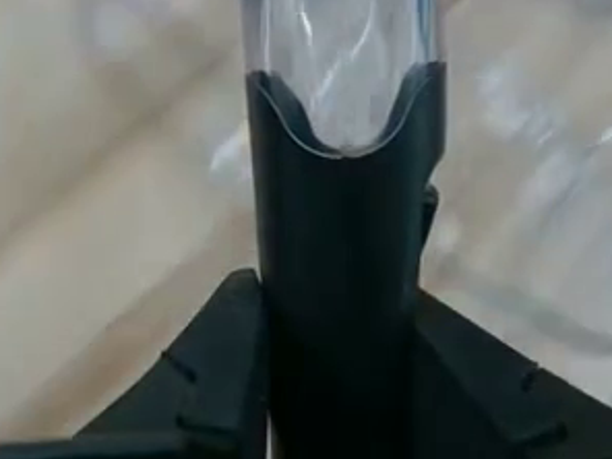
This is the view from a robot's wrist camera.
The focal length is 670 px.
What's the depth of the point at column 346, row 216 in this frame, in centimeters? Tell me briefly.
From the viewpoint of this photo, the point at column 346, row 216 is 8.5 centimeters away.
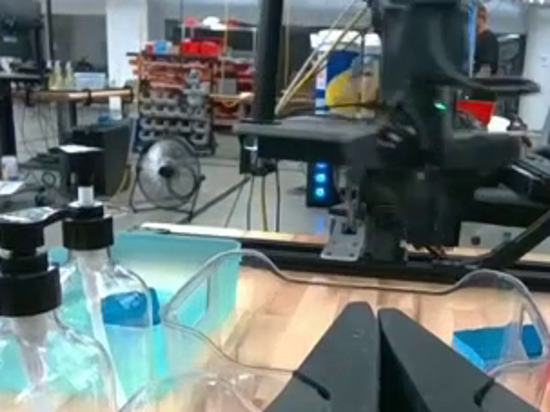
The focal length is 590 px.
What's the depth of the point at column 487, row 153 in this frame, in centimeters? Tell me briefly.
From the viewpoint of this photo, the point at column 487, row 153 is 55.0 centimeters away.
